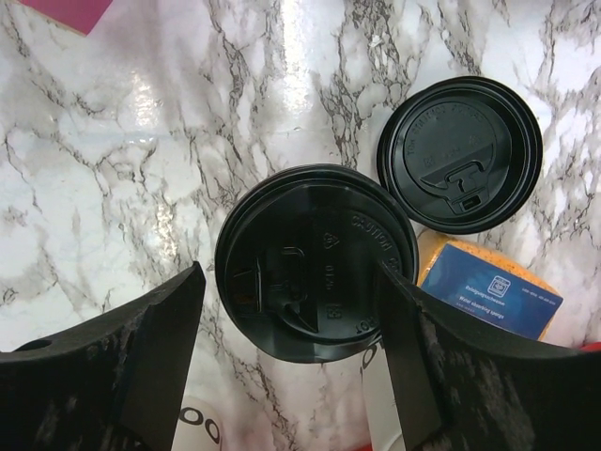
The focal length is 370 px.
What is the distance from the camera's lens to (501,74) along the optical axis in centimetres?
25.1

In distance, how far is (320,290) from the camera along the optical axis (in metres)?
0.154

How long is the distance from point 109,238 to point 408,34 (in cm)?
25.1

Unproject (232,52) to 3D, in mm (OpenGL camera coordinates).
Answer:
(-46, 115, -241)

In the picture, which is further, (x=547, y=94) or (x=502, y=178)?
(x=547, y=94)

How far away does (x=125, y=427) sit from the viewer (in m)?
0.084

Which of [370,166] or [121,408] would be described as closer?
[121,408]

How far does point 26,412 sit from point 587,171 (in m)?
0.339

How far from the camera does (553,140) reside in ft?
0.865

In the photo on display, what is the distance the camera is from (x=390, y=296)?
126 millimetres

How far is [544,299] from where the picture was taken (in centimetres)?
25.6

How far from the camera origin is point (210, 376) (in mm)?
296

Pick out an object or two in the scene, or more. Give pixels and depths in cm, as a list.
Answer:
- takeout coffee (318, 246): 15.0 cm

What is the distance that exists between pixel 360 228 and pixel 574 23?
232mm

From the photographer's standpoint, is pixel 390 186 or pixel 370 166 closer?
pixel 390 186

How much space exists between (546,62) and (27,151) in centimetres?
36.1

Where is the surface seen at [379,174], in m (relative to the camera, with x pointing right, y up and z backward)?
(0.050, 0.035, -0.241)

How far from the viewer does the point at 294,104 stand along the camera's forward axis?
25.0 centimetres
